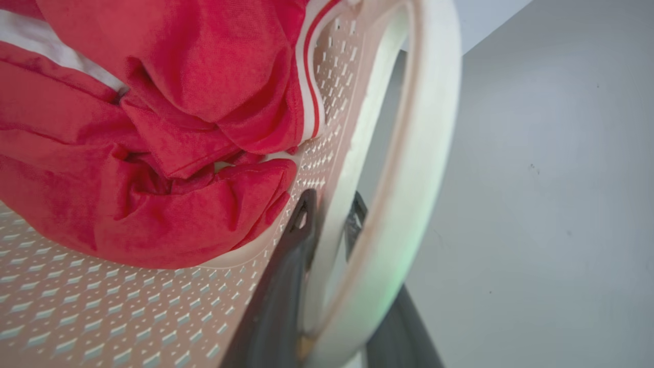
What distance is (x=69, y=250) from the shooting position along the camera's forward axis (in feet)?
0.63

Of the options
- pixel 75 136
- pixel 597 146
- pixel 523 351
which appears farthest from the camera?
pixel 597 146

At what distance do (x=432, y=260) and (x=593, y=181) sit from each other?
10.60 inches

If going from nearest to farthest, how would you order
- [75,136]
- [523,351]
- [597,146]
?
[75,136] < [523,351] < [597,146]

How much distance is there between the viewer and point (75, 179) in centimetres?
18.3

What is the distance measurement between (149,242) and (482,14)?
351mm

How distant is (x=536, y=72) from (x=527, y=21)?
80 millimetres

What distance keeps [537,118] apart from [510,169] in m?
0.09

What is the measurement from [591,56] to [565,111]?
11.8 centimetres

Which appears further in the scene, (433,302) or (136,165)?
(433,302)

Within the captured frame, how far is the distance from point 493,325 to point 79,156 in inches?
17.48

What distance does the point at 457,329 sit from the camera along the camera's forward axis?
0.29m

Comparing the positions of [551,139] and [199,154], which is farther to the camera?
[551,139]

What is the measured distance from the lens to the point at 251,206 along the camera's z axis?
8.25 inches

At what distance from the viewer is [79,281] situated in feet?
0.56

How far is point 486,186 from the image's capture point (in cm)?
32.1

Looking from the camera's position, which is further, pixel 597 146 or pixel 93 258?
pixel 597 146

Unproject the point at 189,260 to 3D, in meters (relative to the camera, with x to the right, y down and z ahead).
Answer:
(-0.112, 0.067, 0.207)

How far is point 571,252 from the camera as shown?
319 mm

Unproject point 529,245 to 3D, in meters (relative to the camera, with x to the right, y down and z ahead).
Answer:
(0.265, 0.085, 0.316)

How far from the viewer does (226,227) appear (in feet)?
0.68

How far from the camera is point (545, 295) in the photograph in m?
0.31

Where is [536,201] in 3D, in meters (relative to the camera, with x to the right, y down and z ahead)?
(0.281, 0.030, 0.325)
